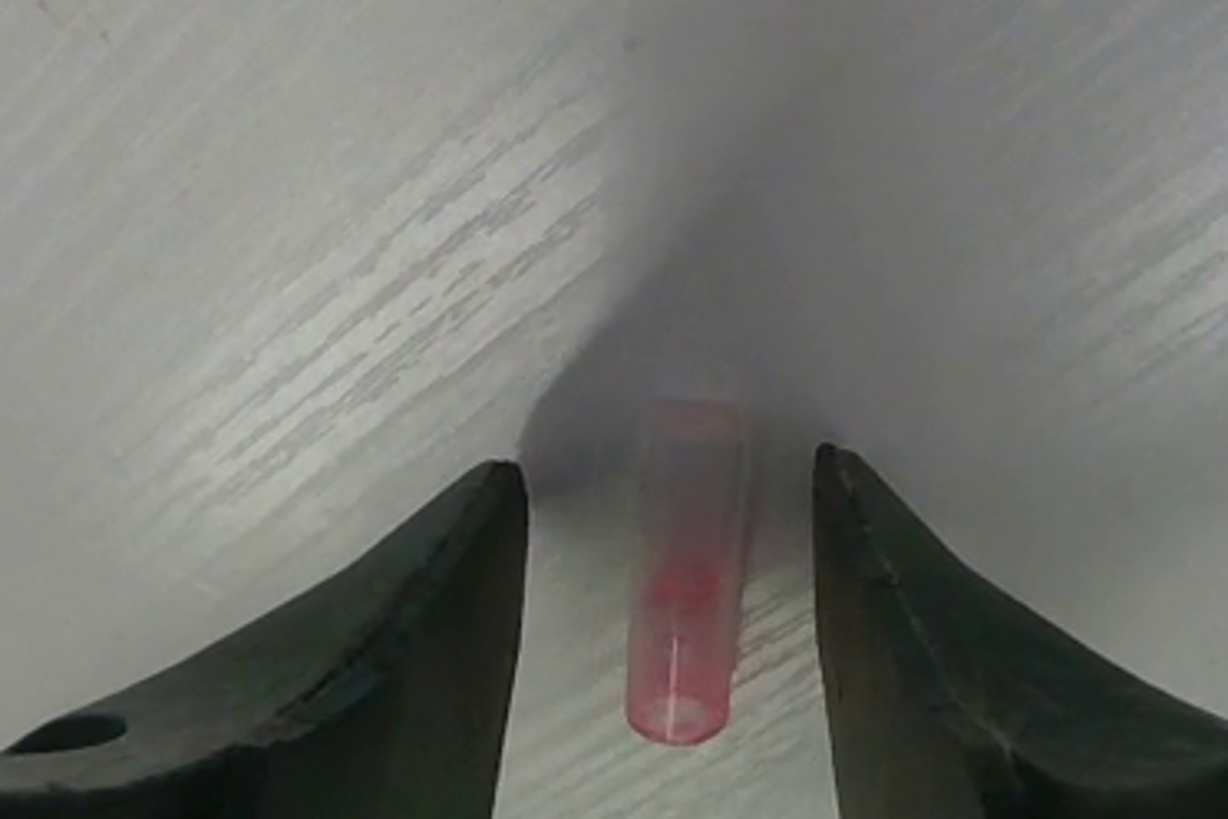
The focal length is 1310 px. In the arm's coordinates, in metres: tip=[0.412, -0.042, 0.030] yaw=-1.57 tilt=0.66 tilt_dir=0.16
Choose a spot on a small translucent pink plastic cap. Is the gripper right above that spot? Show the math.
Small translucent pink plastic cap: at (684, 612)
Going straight down, the gripper lands at: (670, 481)
Error right in the image ≈ 0.001 m
Error up in the image ≈ -0.017 m
Image right, in the arm's axes = (cos(yaw), sin(yaw)) = (cos(-1.57), sin(-1.57)) = (0.001, -1.000)
Image up, in the arm's axes = (-sin(yaw), cos(yaw)) = (1.000, 0.001)
Move = error right × image right + error up × image up = 0.001 × (0.001, -1.000) + (-0.017) × (1.000, 0.001) = (-0.017, -0.001) m
New position = tip + move = (0.412, -0.042) + (-0.017, -0.001) = (0.395, -0.043) m
Distance to move = √((-0.017)² + (-0.001)²) = 0.017 m
Lined up (within 0.02 m)? 0.017 < 0.02, so yes
